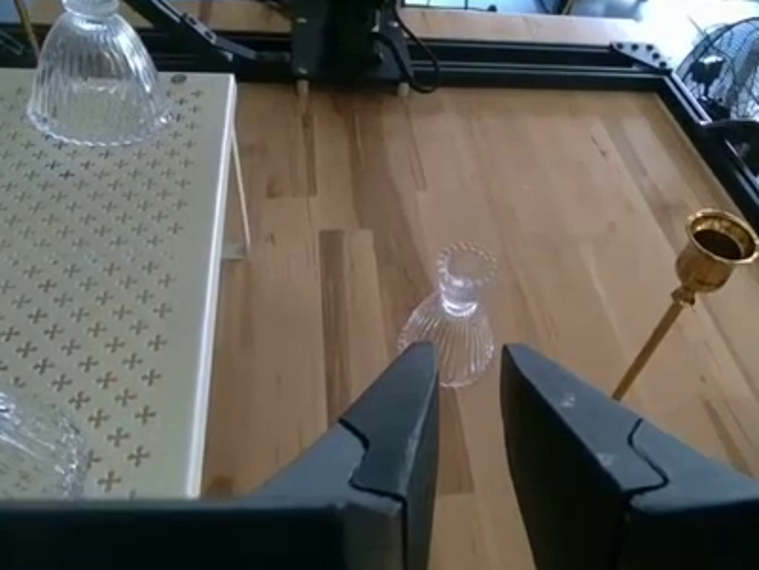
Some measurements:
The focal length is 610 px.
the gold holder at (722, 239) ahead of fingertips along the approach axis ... 0.170 metres
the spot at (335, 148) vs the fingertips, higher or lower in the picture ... Higher
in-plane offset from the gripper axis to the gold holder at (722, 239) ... Right: 0.127 metres, then down: 0.032 metres
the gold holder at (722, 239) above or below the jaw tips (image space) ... Above
